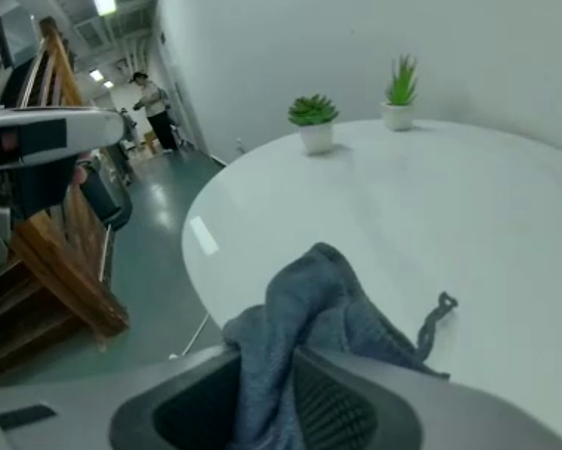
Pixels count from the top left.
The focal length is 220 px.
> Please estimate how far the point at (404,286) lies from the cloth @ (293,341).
8.7 centimeters.
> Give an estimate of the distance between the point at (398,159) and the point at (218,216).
25.2 centimeters.
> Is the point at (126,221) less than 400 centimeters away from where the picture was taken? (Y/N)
Y.
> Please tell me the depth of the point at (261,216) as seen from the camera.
23.4 centimeters.
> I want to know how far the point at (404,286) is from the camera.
13.7 centimeters.
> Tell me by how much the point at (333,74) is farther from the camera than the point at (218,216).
43.4 centimeters.
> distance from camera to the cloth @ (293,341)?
9.8 centimeters.
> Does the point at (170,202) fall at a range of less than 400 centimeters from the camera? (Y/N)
Y.
